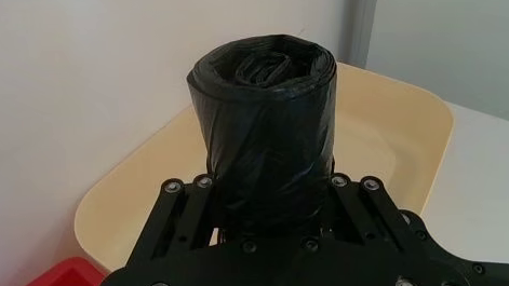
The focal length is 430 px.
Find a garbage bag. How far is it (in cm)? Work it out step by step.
Location: (258, 188)
Opposite edges: (253, 38), (297, 228)
Apparent size = sqrt((297 - 253)**2 + (228 - 38)**2) = 195 px
Actual size ~ 6.4 cm
Distance from the camera = focal length * actual size / apparent size = 430 * 6.4 / 195 = 14.1 cm
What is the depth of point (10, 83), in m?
0.29
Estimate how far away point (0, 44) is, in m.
0.27
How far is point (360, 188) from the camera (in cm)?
15.1
